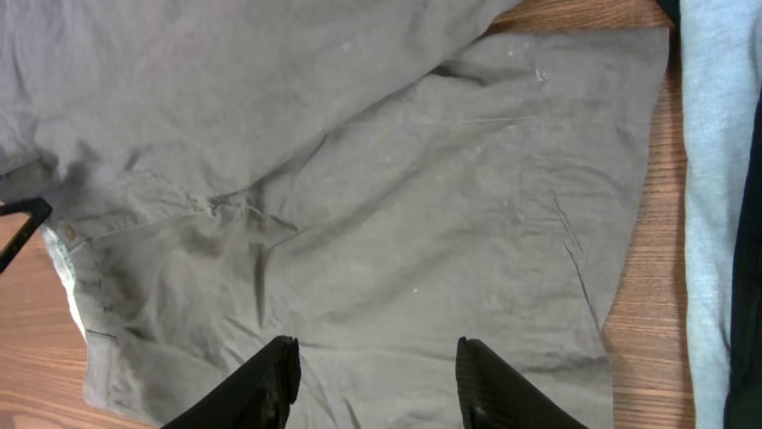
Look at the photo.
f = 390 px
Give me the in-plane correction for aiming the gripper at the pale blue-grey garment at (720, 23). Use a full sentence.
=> The planar move that aligns the end effector with the pale blue-grey garment is 15.2 cm right and 7.7 cm up.
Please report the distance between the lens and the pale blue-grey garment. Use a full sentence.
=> Measured from the camera, the pale blue-grey garment is 17.0 cm away.
